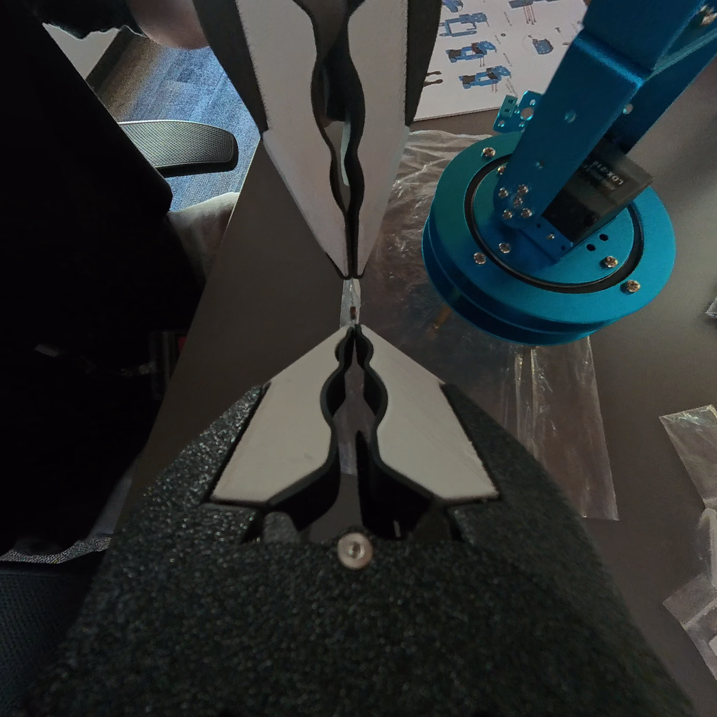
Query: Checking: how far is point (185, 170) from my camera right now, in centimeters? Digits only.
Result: 42.1
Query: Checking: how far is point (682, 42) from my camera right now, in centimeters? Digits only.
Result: 8.4
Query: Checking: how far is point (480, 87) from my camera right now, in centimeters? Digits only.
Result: 29.6
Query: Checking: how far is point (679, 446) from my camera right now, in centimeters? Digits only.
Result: 19.1
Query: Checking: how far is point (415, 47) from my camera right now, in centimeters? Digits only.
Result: 11.6
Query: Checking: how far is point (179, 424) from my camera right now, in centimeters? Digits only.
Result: 18.9
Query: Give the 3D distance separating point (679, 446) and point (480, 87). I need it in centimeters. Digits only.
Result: 34.9
